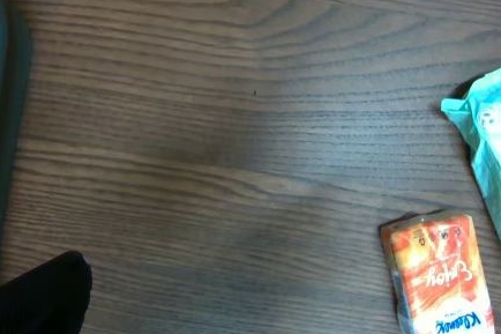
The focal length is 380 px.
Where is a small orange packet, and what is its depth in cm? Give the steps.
Position in the image: (430, 242)
Edge pixels: (395, 289), (482, 271)
Size in the image = √((482 − 395)² + (289 − 271)²) = 89 px
Physical size ≈ 5.4 cm
Distance from the camera = focal length × physical size ÷ size in the image = 380 × 5.4 ÷ 89 = 23.1 cm
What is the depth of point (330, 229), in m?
0.25
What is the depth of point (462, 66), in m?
0.26
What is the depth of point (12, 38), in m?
0.22
